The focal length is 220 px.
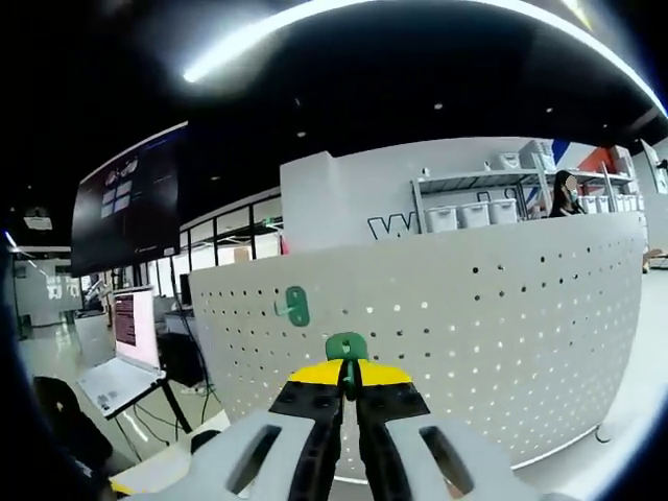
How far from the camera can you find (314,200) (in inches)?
111.47

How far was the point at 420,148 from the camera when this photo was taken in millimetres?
2556

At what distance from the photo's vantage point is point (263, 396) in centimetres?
25.3

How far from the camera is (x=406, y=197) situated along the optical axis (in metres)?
2.65

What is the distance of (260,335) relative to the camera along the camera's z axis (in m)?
0.25

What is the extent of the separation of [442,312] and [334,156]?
10.366 ft

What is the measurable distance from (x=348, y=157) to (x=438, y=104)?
1412 mm

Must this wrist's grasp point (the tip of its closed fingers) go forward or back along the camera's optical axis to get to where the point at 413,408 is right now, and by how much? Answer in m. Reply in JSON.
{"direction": "back", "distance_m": 0.069}

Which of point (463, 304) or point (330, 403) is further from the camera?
point (463, 304)

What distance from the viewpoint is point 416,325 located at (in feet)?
0.63

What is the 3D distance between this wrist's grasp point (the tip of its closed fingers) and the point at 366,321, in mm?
80

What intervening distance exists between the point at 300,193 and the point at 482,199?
7.921ft

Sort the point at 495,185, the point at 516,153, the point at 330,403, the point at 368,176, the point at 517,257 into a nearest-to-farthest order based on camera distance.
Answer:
the point at 330,403, the point at 517,257, the point at 516,153, the point at 495,185, the point at 368,176

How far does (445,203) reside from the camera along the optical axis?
247.3 centimetres

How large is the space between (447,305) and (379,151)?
2926 millimetres

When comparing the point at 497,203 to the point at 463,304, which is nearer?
the point at 463,304

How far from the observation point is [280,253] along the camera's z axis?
8.758 ft

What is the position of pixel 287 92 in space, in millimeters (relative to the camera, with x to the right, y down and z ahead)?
(-600, -1648, 1701)

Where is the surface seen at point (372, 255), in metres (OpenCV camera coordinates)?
(0.023, -0.001, 0.204)

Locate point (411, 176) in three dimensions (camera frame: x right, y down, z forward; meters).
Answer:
(0.822, -1.023, 2.616)

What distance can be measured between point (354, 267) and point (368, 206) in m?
2.65

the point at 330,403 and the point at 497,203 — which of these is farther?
the point at 497,203

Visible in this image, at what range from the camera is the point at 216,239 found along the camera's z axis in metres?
3.92

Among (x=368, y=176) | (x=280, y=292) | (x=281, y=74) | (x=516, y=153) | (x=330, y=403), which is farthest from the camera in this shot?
(x=368, y=176)

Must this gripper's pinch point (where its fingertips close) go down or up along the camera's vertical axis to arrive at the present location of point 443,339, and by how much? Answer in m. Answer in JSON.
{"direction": "down", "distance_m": 0.023}

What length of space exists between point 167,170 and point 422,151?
9.351 feet

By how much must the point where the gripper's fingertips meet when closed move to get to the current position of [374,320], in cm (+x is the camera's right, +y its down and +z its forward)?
(1.4, 0.6, 7.7)
